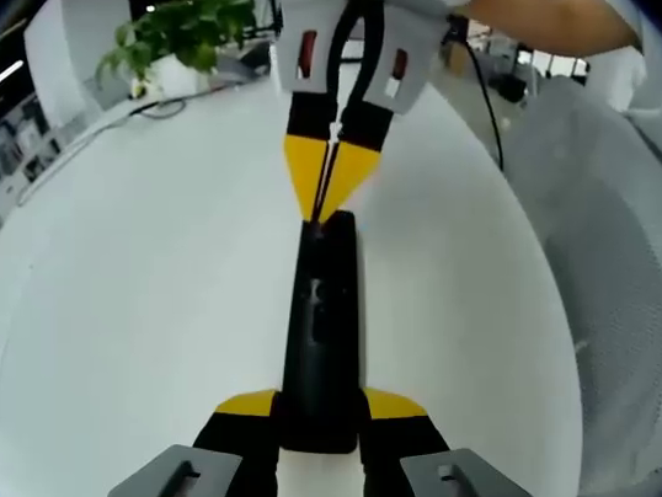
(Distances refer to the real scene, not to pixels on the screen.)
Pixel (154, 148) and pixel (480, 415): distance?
480mm
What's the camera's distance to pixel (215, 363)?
127mm
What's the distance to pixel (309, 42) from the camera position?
94mm
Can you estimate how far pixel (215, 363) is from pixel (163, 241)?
120mm
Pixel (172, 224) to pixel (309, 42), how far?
183mm
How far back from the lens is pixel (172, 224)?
200mm
